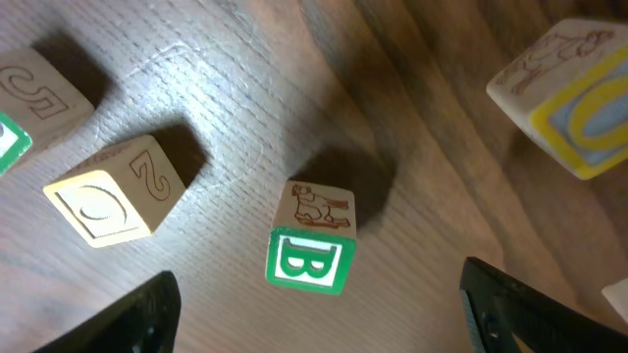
Which of the gripper's sides, left or right, faces away from the block located at (116, 194) from the wrist camera's view?
right

In a mirror-image copy of this photo, is the block located at (116, 194) to the left or right of the wooden cube located at (559, 89)?
right

If you convert top-origin pixel y to y-up coordinates using y' = height - y, which has the larger y', the block located at (116, 194) or the wooden cube located at (559, 89)?
the wooden cube

